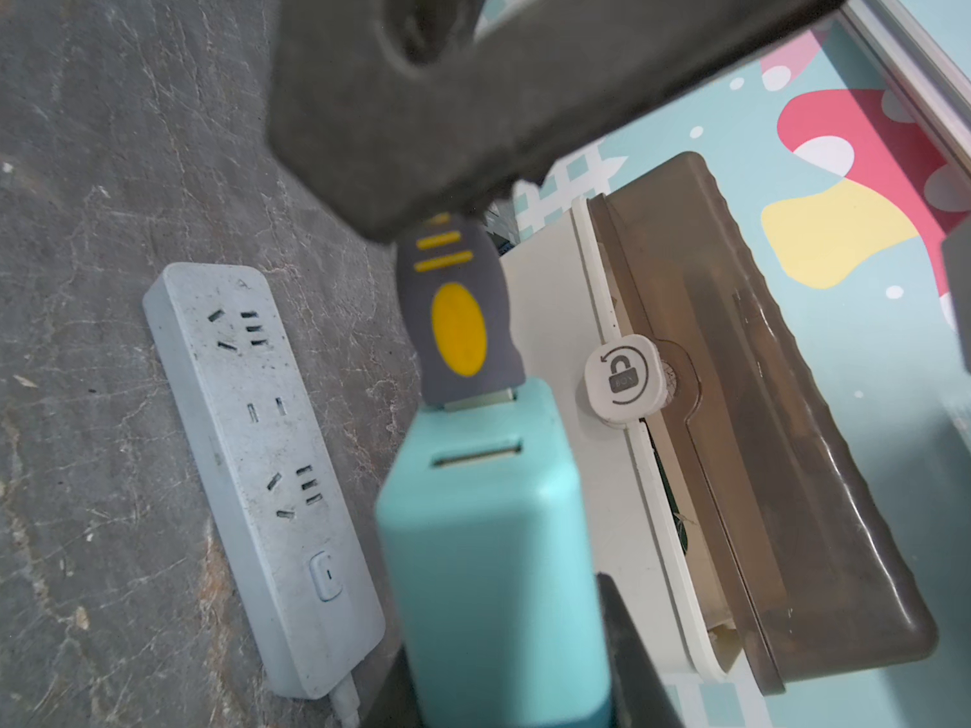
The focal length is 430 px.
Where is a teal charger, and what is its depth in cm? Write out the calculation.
Pixel: (481, 518)
Edges: (397, 604), (592, 567)
Size in pixels = sqrt((592 - 397)**2 + (604 - 567)**2) = 198 px
Actual size ~ 2.4 cm
Depth = focal length * actual size / size in pixels = 430 * 2.4 / 198 = 5.2 cm
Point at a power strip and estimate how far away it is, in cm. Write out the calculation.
Pixel: (211, 311)
Edges: (197, 264), (342, 701)
Size in pixels = sqrt((342 - 197)**2 + (701 - 264)**2) = 460 px
Actual size ~ 18.5 cm
Depth = focal length * actual size / size in pixels = 430 * 18.5 / 460 = 17.3 cm
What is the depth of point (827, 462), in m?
0.23
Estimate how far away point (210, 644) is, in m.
0.17
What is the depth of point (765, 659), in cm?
21.9
